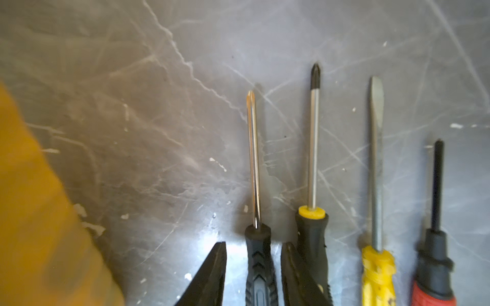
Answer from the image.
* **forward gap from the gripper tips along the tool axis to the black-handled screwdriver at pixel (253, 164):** 2.7cm.
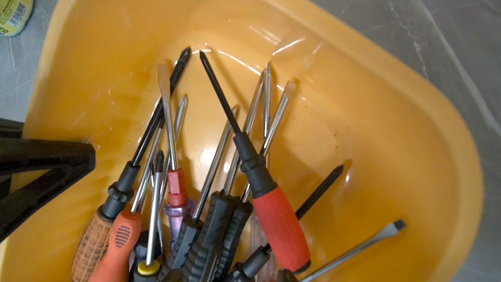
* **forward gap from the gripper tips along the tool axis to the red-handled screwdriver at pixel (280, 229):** 2.7cm.
